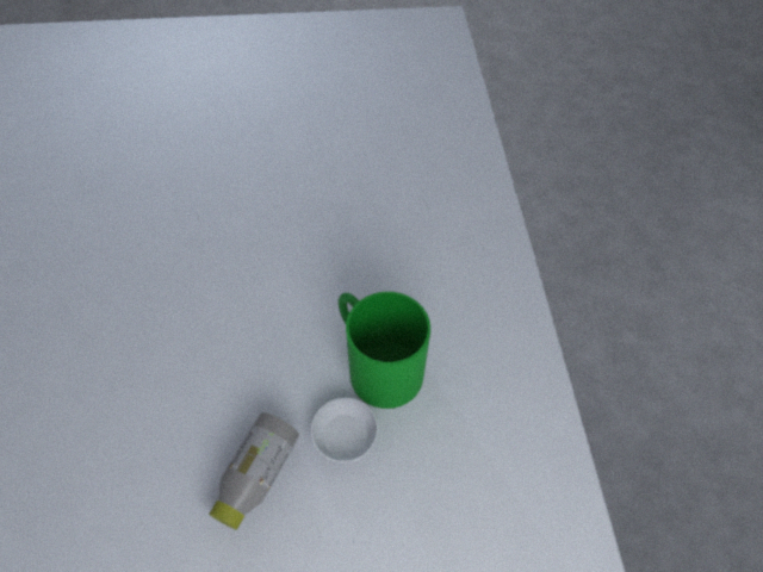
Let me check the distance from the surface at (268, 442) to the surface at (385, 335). 6.8 in.
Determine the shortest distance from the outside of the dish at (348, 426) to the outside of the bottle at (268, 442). 0.4 in.
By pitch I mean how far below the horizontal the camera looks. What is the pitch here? 56°.
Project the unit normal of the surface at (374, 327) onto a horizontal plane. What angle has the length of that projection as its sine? 90°.
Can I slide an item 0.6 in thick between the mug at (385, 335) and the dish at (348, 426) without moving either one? No.
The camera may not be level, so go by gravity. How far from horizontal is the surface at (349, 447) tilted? 0°.
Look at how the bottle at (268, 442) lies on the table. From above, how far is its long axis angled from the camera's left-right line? 65°.
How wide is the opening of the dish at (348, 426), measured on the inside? 2.5 in.
